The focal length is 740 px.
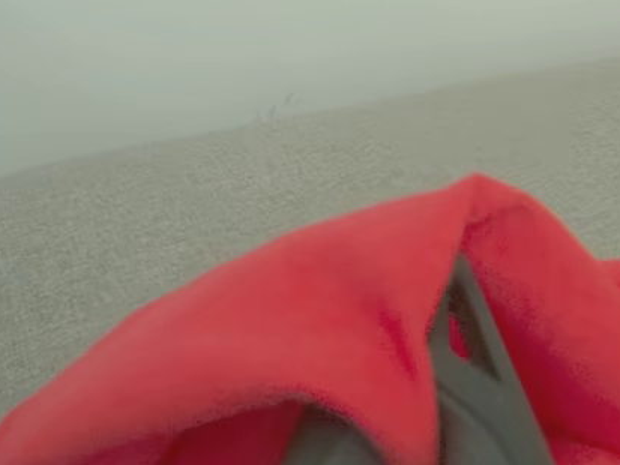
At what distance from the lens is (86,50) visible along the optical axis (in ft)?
2.020

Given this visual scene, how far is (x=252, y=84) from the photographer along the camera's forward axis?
26.80 inches

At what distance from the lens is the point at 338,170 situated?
368mm

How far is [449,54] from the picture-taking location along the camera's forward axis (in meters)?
0.722

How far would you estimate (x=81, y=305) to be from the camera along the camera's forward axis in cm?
30.4

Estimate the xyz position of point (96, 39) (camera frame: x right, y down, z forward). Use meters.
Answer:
(-0.163, -0.149, 0.614)

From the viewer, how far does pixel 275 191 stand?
0.357m

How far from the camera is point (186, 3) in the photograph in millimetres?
620

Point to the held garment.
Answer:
(258, 353)

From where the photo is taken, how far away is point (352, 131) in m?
0.400

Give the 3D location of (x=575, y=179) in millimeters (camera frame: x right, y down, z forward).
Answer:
(128, -26, 350)
